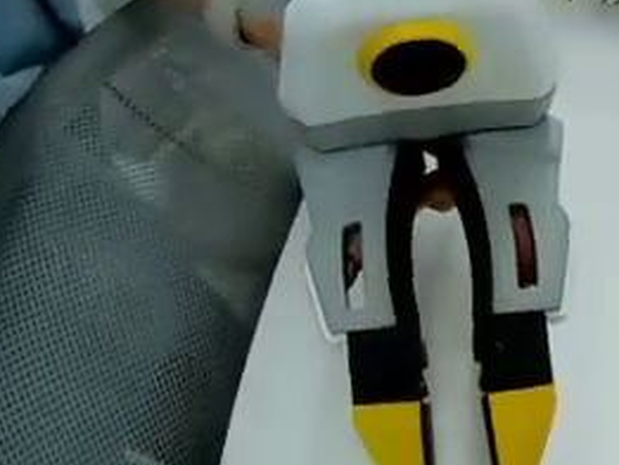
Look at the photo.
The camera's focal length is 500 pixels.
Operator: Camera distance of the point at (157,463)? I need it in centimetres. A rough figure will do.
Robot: around 25 centimetres
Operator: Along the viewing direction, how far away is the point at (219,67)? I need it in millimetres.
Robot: around 339 millimetres
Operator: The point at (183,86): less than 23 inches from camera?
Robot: yes
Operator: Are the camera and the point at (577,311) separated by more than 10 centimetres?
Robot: yes
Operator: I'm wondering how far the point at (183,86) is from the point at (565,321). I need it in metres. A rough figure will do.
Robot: around 0.28 metres
